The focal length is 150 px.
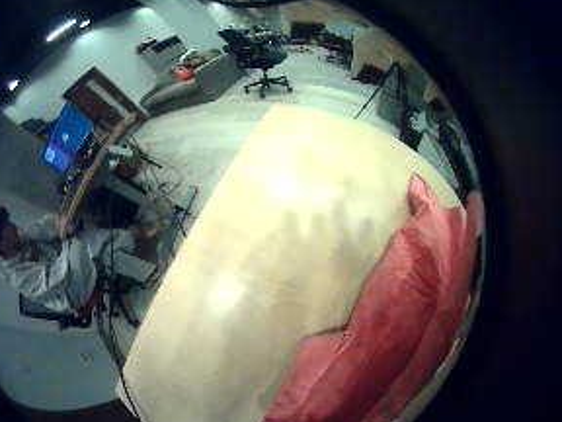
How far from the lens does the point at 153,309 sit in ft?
0.403

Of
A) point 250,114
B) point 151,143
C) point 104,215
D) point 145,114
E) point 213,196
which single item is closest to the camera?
point 213,196

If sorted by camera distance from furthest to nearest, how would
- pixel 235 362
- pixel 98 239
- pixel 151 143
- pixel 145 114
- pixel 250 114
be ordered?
pixel 145 114 → pixel 151 143 → pixel 250 114 → pixel 98 239 → pixel 235 362

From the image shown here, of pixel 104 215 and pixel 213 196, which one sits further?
pixel 104 215

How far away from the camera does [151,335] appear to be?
0.339ft

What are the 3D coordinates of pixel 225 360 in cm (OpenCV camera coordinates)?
(-4.6, 16.9, 10.4)

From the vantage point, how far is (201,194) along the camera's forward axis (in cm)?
114.4

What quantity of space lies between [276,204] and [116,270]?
108.7 centimetres

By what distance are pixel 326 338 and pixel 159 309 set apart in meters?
0.218

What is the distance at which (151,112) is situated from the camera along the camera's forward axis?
2.345 metres

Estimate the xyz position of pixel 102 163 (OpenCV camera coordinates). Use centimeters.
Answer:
(-82.2, -31.2, 35.3)

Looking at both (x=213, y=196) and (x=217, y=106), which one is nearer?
(x=213, y=196)

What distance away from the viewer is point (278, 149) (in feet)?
0.765

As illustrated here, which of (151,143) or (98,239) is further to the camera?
(151,143)

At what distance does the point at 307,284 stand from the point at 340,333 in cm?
6.0

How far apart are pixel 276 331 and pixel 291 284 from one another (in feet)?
0.175

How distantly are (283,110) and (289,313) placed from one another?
1.142 ft

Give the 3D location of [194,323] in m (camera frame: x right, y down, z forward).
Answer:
(-0.096, 0.138, 0.122)

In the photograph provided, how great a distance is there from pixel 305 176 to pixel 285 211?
5.9 centimetres

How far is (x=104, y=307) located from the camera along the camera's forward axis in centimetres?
35.5

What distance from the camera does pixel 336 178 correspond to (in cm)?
20.4

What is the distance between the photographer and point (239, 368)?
101mm

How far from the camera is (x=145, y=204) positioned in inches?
25.76
